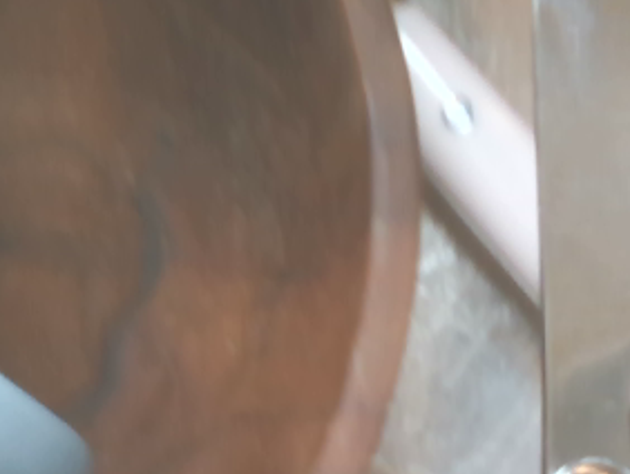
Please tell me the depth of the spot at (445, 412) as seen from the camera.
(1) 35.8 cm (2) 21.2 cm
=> 2
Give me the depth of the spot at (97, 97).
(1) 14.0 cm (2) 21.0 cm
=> 2
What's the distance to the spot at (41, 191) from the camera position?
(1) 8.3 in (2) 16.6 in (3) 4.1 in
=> 1
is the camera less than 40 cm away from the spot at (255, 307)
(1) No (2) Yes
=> 2
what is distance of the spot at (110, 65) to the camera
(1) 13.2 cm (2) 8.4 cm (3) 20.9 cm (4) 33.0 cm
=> 3
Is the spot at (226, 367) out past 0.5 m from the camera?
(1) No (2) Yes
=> 1
